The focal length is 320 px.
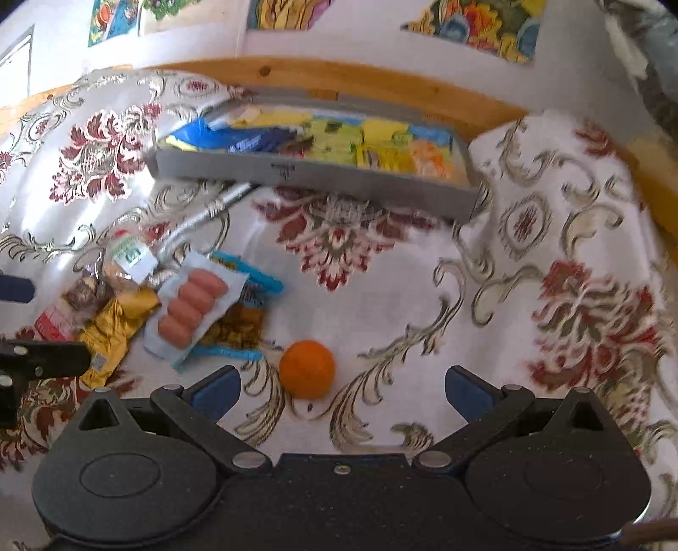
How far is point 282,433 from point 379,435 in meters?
0.056

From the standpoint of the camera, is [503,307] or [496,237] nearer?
[503,307]

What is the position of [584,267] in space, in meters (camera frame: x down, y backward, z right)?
(-0.017, -0.176, 0.171)

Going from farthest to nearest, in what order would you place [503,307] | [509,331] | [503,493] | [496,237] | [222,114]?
[222,114], [496,237], [503,307], [509,331], [503,493]

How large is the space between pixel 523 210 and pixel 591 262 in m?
0.108

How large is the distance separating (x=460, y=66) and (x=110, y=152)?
553mm

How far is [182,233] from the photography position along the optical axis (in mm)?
253

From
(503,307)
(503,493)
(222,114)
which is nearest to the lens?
(503,493)

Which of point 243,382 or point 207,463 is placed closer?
point 207,463

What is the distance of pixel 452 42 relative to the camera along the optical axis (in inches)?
15.35

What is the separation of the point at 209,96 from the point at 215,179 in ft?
0.671

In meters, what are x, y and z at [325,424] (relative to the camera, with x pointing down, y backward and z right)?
(0.079, -0.176, -0.011)

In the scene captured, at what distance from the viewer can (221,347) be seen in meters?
0.216

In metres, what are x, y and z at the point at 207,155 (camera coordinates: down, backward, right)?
(-0.137, -0.278, -0.137)

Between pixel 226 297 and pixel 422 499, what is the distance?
0.205 meters

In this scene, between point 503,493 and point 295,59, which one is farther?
point 295,59

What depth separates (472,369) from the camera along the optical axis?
0.189 m

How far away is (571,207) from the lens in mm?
208

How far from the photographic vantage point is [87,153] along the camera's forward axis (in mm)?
283

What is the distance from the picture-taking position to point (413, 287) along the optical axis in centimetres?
23.1

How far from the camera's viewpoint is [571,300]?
0.172 m

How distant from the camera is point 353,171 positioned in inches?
10.45

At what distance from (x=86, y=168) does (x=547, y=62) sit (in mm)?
730
